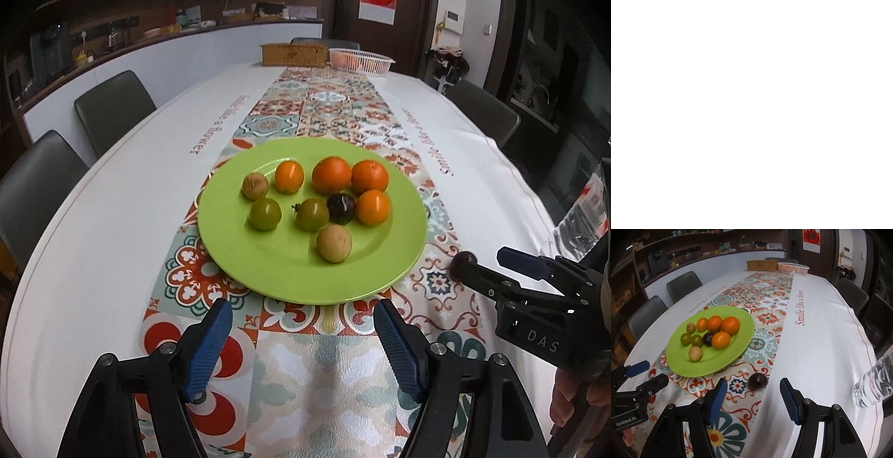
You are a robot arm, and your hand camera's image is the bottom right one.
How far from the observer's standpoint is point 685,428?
113 mm

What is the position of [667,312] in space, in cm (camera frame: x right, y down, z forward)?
(-43.1, -18.8, 39.5)

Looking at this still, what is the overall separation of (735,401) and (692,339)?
0.151 meters

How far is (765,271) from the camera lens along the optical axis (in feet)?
2.307

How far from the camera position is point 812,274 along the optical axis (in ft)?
4.863

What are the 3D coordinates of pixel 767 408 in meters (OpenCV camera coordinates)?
(0.020, 0.081, 0.135)

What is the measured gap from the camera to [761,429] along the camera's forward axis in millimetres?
117

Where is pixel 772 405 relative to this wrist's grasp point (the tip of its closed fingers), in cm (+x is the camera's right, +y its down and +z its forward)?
(2.6, 4.2, 0.8)

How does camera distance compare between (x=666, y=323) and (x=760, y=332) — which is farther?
(x=666, y=323)

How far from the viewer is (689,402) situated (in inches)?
5.61

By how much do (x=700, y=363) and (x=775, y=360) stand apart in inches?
5.21

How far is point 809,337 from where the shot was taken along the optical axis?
213mm

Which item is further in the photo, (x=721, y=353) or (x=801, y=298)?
(x=801, y=298)

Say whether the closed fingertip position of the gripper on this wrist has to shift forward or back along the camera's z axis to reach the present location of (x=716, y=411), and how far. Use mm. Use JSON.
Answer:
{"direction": "back", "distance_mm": 53}

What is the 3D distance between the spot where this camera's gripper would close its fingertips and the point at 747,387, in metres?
0.036

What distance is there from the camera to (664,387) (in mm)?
103

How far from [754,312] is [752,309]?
0.020 meters

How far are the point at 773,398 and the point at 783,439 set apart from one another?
0.064 metres

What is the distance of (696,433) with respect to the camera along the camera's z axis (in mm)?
43

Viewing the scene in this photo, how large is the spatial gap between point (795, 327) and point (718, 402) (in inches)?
8.58

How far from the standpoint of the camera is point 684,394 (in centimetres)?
15.0

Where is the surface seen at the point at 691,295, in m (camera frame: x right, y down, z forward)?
(-0.353, -0.312, 0.488)

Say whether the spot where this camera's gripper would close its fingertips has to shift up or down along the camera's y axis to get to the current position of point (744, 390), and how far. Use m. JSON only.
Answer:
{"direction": "down", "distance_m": 0.023}

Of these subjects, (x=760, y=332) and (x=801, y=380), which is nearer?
(x=801, y=380)

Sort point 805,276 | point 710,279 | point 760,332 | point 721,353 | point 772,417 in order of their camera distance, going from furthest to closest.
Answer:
1. point 710,279
2. point 805,276
3. point 760,332
4. point 721,353
5. point 772,417

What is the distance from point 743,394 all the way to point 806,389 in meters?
0.096

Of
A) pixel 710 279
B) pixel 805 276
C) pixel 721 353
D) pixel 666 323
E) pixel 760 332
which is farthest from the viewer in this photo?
pixel 710 279
